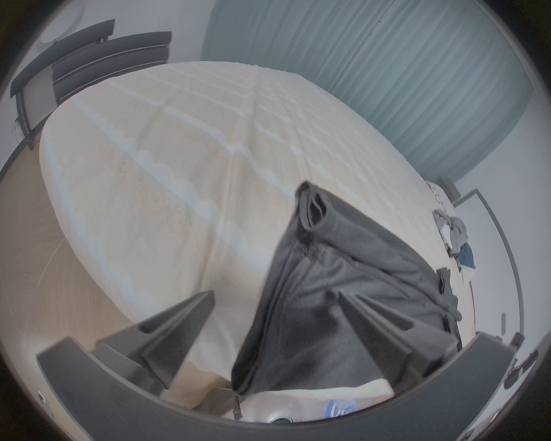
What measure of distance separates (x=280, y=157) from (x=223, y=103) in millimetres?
139

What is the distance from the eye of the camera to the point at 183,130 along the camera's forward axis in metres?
0.133

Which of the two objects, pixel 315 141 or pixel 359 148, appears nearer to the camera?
pixel 315 141

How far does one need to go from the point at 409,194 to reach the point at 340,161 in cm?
37.1

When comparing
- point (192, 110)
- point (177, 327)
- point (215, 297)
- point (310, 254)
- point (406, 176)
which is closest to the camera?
point (177, 327)

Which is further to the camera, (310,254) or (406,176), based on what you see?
(406,176)

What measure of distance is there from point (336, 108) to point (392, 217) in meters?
0.601

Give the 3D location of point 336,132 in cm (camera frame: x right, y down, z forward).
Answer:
(15.2, -21.7, 31.9)

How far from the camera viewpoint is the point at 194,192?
0.353 feet

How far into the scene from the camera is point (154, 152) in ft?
0.354

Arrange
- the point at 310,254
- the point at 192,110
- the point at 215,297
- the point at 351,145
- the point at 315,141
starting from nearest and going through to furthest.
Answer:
1. the point at 215,297
2. the point at 310,254
3. the point at 192,110
4. the point at 315,141
5. the point at 351,145

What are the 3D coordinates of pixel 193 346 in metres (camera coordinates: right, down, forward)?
(-0.049, 0.075, 0.066)

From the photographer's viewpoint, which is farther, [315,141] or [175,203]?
[315,141]

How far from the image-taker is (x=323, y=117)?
34.7 centimetres

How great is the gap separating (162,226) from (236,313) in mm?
76

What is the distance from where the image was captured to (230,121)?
0.561 feet

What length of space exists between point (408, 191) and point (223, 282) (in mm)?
606

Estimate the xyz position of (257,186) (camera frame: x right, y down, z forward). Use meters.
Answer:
(-0.016, -0.032, 0.136)

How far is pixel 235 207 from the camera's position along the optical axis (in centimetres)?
11.6

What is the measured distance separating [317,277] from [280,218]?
0.064 m

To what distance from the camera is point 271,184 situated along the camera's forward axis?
0.145 m

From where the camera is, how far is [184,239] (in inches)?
3.54

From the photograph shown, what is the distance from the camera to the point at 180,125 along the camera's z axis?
135 millimetres
